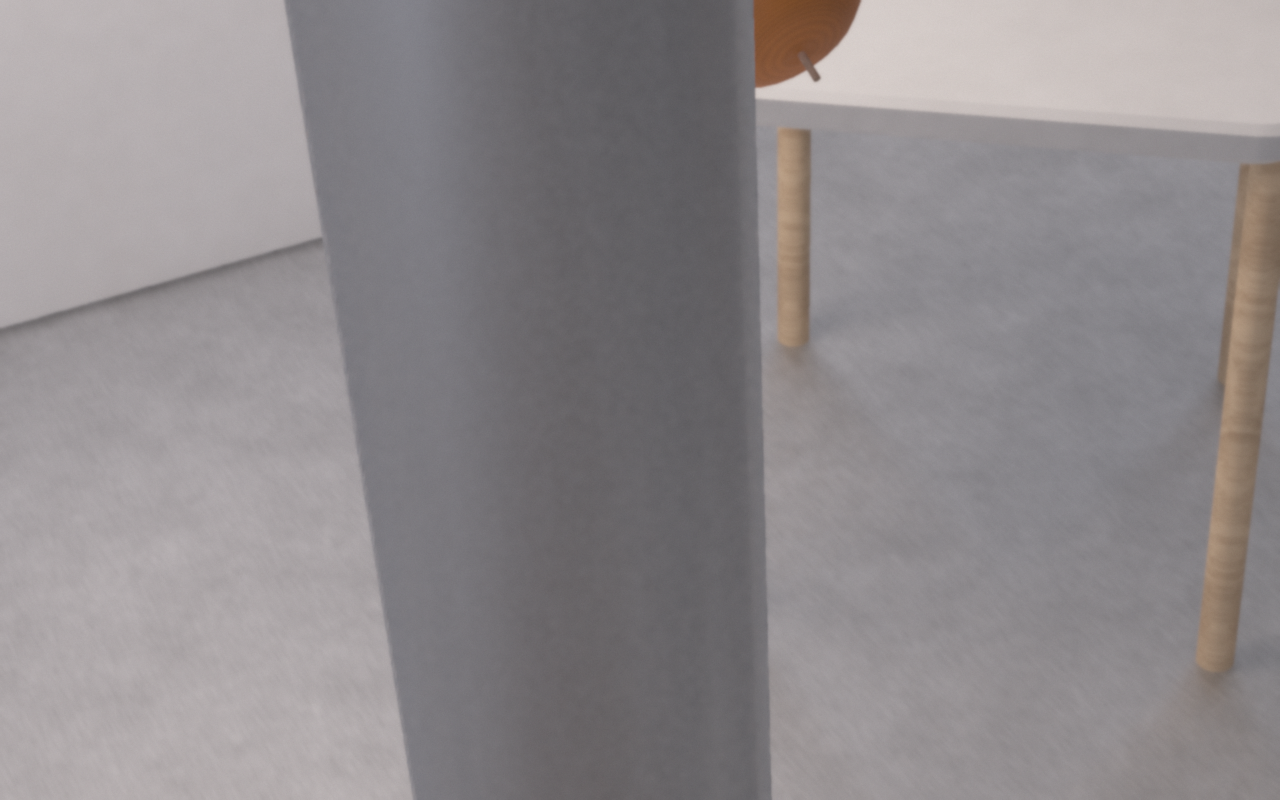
<question>Which is farther away in this picture, the spot at pixel x=1177, y=751 or the spot at pixel x=527, y=701? Answer in a sentence.</question>
<answer>From the camera's viewpoint, the farther of the spot at pixel x=1177, y=751 and the spot at pixel x=527, y=701 is the spot at pixel x=1177, y=751.</answer>
<question>For my depth test, please say which of the spot at pixel x=766, y=161 and the spot at pixel x=460, y=747 is the farther object. Answer in a sentence.</question>
<answer>Of the two, the spot at pixel x=766, y=161 and the spot at pixel x=460, y=747, the farther is the spot at pixel x=766, y=161.</answer>
<question>depth from camera for the spot at pixel x=1031, y=303
A rough figure will do. Answer in a sentence.</question>
<answer>The camera is separated from the spot at pixel x=1031, y=303 by 2.5m.</answer>
<question>Check whether the spot at pixel x=335, y=775 lies at a greater depth than the spot at pixel x=679, y=625. Write 1 for yes and 0 for no.</question>
<answer>1</answer>
<question>What's the straight distance from the spot at pixel x=679, y=625 over to the spot at pixel x=766, y=161? A rough figure will do. Answer in a sentence.</question>
<answer>The spot at pixel x=766, y=161 lies at a distance from the spot at pixel x=679, y=625 of about 2.3m.</answer>
<question>how far away is the spot at pixel x=335, y=775 from the spot at pixel x=1177, y=751
A rough figure will do. Answer in a sentence.</question>
<answer>Measured in 3D, the distance from the spot at pixel x=1177, y=751 to the spot at pixel x=335, y=775 is 0.6m.</answer>
